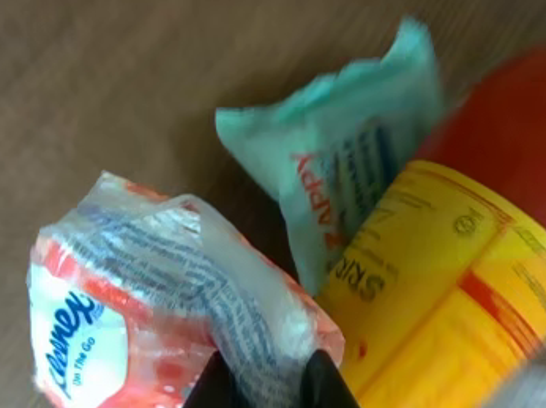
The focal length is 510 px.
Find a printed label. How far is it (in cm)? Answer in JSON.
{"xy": [456, 289], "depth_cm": 12.8}
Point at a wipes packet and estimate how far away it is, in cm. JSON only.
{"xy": [322, 147], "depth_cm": 16.8}
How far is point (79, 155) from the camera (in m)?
0.179
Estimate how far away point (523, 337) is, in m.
0.129
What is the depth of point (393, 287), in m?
0.133
